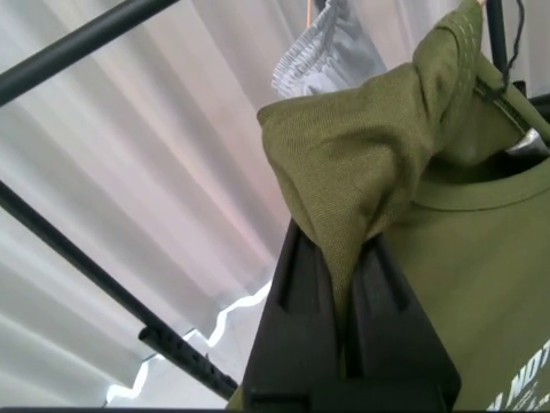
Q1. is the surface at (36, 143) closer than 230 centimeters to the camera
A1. Yes

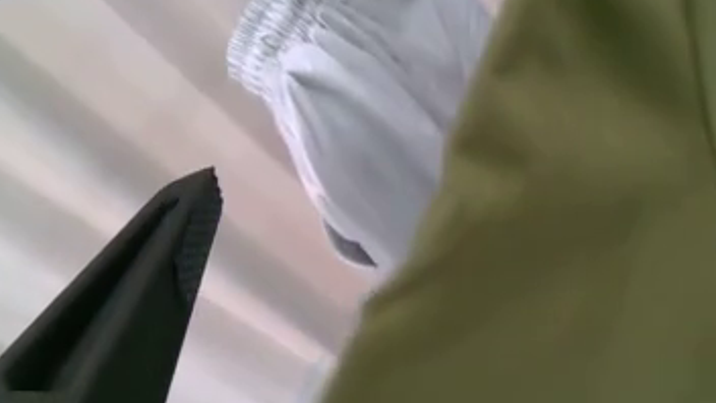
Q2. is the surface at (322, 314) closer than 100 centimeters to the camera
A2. No

